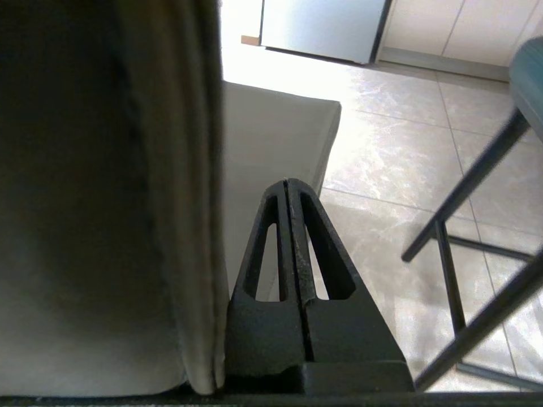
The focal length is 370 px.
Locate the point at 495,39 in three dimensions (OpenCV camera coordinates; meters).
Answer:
(1.183, -0.869, 1.960)

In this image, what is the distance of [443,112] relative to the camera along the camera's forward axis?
1.756 m

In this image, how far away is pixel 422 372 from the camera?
738mm

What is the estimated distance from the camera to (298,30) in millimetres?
2042

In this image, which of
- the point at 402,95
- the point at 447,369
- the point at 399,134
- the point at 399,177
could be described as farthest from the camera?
the point at 402,95

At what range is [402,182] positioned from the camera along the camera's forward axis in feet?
4.362

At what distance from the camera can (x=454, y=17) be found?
193.3 cm

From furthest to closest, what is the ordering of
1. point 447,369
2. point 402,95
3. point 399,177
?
point 402,95 → point 399,177 → point 447,369

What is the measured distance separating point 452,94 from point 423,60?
1.031ft

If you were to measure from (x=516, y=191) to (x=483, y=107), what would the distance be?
2.187ft

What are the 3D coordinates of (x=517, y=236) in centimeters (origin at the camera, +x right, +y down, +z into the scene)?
(78.6, 10.4, 118.7)

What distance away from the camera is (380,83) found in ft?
6.369

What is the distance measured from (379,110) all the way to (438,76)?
2.022 ft

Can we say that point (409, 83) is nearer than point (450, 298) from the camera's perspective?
No

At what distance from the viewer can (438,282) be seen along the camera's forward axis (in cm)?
100.8

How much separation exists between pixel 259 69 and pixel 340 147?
77.1 cm

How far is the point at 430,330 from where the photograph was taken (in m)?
0.897

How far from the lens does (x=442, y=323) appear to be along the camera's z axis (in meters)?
0.916

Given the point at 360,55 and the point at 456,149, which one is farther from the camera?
the point at 360,55

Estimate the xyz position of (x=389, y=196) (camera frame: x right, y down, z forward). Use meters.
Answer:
(0.404, -0.025, 1.263)

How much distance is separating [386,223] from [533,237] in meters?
0.480

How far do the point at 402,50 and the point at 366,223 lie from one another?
1.397 meters

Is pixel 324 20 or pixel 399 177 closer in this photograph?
pixel 399 177
